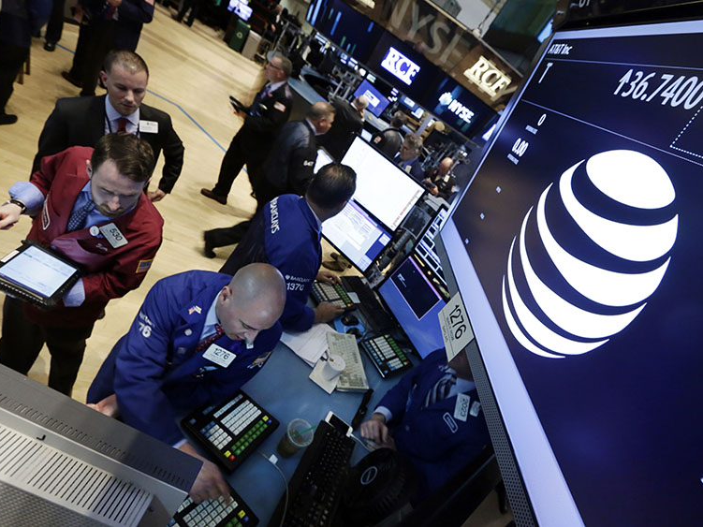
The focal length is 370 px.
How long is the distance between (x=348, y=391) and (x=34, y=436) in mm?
1427

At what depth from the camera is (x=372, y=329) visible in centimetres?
226

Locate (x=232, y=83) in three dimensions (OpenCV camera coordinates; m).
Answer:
(-2.61, -3.93, 8.06)

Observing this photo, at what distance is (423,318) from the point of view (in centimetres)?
205

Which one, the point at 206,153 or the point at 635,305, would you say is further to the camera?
the point at 206,153

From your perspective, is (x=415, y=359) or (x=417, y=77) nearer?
(x=415, y=359)

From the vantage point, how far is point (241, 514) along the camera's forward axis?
1.16 meters

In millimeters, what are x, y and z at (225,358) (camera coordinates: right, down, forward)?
(-452, 337, 1313)

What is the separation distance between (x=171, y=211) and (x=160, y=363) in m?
2.88

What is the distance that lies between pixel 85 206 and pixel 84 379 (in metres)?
1.20

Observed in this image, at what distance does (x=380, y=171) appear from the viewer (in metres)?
2.47

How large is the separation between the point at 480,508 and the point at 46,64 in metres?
6.65

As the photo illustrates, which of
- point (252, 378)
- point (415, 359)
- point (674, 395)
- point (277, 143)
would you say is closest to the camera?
point (674, 395)

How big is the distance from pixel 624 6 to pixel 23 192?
2.28m

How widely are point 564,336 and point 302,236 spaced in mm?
1405

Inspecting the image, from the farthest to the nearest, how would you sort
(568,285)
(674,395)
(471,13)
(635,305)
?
1. (471,13)
2. (568,285)
3. (635,305)
4. (674,395)

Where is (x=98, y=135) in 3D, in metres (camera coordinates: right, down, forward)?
(-1.46, -0.74, 2.12)

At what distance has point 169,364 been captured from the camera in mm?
1420

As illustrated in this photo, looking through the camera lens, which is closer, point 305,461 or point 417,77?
point 305,461

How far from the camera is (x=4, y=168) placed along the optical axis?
3.05 m

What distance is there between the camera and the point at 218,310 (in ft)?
4.32

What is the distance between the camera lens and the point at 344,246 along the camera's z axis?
2.70 meters

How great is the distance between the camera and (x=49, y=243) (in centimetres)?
158
